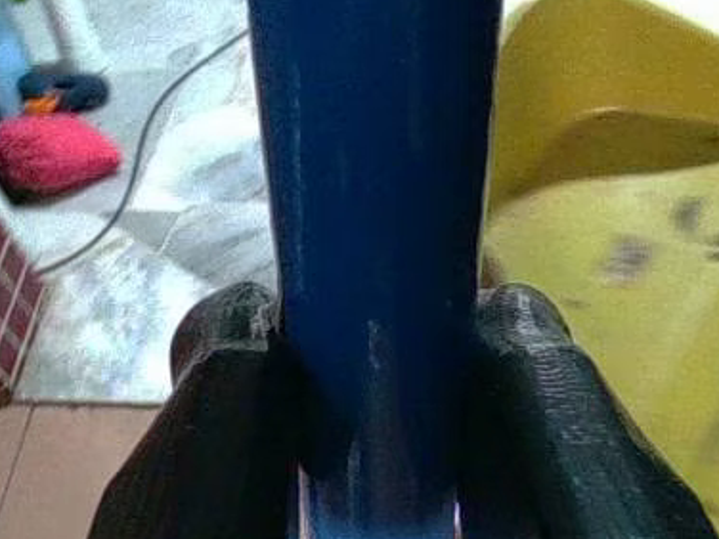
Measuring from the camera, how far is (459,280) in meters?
0.076

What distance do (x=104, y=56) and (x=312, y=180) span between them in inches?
55.15

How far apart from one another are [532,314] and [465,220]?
2.0 centimetres

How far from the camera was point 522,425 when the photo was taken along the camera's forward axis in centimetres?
7.1

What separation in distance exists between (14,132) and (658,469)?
120.5cm

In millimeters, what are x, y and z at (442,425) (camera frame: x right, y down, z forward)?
(9, 17, 86)

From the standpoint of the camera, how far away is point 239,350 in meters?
0.078

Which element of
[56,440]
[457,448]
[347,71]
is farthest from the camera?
[56,440]

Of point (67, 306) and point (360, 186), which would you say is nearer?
point (360, 186)

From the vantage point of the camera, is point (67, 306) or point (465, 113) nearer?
point (465, 113)

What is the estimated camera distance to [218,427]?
0.220 ft

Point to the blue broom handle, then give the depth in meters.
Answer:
(373,115), 0.064 meters

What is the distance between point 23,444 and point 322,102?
0.958 meters

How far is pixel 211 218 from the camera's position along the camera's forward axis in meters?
1.090

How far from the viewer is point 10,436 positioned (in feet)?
2.993

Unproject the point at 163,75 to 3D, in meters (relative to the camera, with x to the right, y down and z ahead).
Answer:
(-0.337, -0.332, 1.312)

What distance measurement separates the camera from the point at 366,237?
70mm

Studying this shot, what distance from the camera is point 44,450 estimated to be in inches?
35.28
